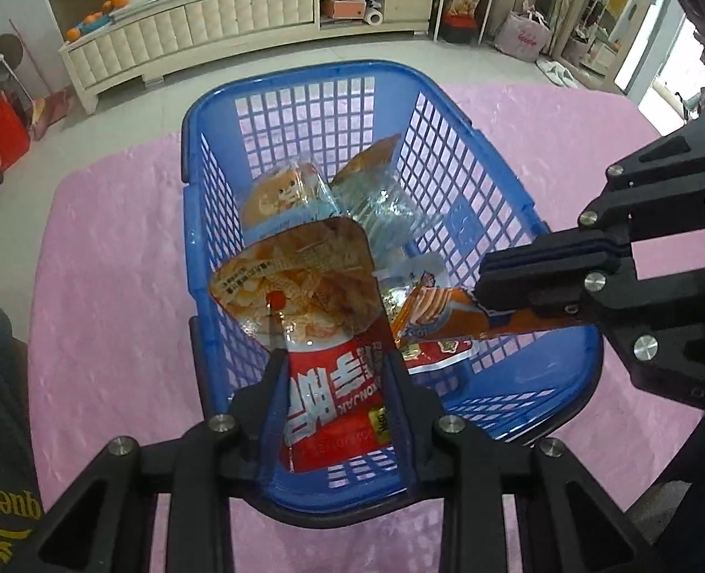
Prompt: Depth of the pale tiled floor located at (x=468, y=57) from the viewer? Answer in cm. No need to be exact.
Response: 133cm.

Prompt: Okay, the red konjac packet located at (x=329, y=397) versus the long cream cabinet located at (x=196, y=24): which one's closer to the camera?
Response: The red konjac packet.

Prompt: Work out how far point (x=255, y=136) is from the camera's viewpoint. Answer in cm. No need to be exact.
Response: 26cm.

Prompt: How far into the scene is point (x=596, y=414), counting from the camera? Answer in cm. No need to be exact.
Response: 28cm.

